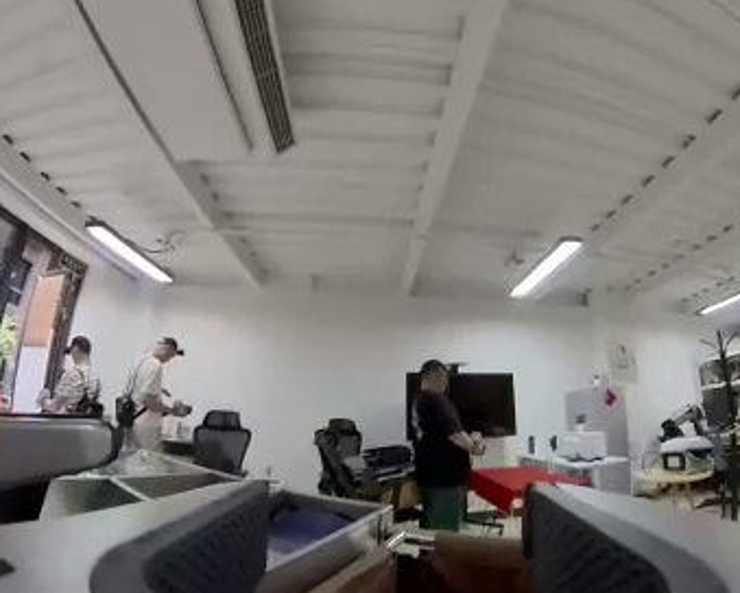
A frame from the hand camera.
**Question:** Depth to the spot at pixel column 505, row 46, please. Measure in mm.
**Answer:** Its depth is about 1367 mm.

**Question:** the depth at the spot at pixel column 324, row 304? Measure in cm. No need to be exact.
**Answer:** The camera is 410 cm from the spot at pixel column 324, row 304.

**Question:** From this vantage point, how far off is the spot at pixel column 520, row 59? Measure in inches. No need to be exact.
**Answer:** 56 in or so.

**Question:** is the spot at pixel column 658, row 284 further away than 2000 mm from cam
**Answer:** yes

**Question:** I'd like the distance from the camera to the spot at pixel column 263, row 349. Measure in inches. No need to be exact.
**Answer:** 154 in from the camera.

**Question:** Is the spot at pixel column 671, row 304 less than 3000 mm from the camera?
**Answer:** no

